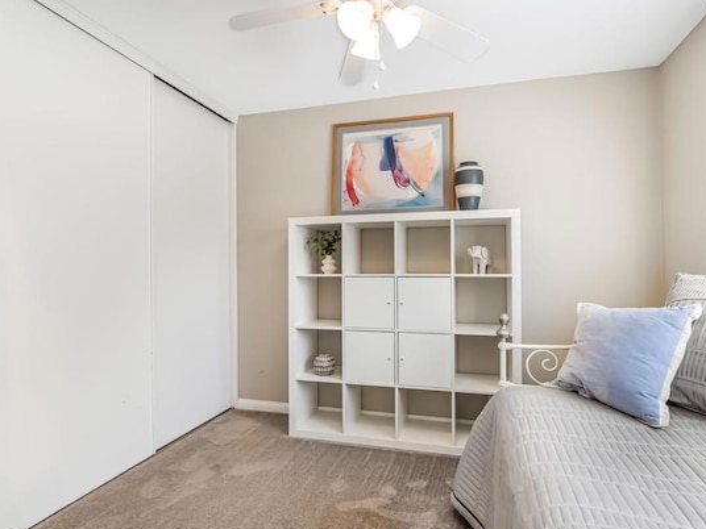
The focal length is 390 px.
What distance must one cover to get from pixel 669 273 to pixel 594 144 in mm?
938

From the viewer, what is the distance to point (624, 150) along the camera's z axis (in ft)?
8.29

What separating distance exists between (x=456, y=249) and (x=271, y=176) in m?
1.59

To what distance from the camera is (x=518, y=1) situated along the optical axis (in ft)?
6.13

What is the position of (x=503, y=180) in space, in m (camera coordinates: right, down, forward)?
(1.05, -0.58, 2.71)

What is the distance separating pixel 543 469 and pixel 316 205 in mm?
2415

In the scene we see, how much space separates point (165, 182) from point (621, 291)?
3076 millimetres

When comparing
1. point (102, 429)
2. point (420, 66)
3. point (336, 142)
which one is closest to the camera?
point (102, 429)

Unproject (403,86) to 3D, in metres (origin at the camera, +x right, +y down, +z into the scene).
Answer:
(0.36, -1.26, 2.75)

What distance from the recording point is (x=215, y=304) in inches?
121

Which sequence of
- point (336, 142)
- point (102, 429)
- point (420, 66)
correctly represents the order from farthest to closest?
point (336, 142), point (420, 66), point (102, 429)

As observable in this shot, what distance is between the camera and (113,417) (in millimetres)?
2124

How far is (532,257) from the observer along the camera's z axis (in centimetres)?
265

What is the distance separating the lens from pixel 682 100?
222cm

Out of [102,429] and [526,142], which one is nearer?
[102,429]

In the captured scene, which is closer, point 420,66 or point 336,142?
point 420,66

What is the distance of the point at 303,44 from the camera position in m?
2.23

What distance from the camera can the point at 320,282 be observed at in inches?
121

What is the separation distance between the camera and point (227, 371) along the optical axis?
3185 mm

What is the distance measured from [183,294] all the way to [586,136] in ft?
9.65

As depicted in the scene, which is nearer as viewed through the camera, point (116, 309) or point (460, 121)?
point (116, 309)

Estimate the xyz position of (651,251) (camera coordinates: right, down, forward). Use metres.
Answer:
(1.91, -0.08, 2.49)

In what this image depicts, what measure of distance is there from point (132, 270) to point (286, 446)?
1.46m
